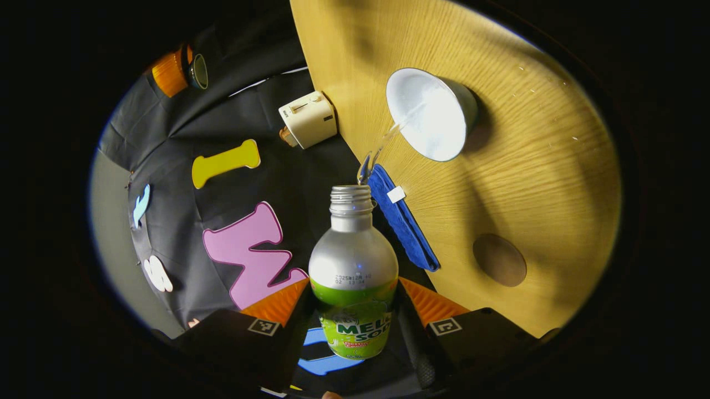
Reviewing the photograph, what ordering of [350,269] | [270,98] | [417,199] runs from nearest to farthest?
[350,269]
[417,199]
[270,98]

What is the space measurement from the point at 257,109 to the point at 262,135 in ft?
0.36

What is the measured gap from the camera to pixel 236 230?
37.1cm

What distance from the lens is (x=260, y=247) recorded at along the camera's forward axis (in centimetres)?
37.1

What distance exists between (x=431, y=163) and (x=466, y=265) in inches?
8.44

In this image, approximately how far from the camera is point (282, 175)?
17.55 inches

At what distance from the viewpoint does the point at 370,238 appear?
0.330 feet

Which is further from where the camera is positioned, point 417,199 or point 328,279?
point 417,199

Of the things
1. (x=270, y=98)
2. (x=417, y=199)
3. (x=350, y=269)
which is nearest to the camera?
(x=350, y=269)

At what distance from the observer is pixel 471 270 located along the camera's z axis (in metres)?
0.24

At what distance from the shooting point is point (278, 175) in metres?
0.44

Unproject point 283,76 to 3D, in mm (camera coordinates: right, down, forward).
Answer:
(-238, -477, 414)

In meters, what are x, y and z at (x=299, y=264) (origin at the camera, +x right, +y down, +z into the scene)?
(-0.129, 0.165, 0.381)

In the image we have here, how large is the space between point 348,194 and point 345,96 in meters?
0.31

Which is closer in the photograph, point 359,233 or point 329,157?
point 359,233

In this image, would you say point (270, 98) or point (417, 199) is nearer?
point (417, 199)

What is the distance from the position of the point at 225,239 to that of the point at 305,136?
37.4 cm

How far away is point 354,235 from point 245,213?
411mm

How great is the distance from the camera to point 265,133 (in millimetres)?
510

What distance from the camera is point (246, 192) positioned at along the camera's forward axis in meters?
0.41

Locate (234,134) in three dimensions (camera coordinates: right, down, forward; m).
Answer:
(-0.407, -0.262, 0.460)

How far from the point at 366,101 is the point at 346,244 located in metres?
0.27

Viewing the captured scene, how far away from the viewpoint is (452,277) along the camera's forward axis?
12.72 inches
